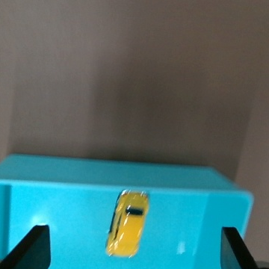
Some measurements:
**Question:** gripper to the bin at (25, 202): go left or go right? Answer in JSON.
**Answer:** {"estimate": "left"}

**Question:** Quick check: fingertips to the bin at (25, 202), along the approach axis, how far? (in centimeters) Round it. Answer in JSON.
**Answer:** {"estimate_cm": 23}

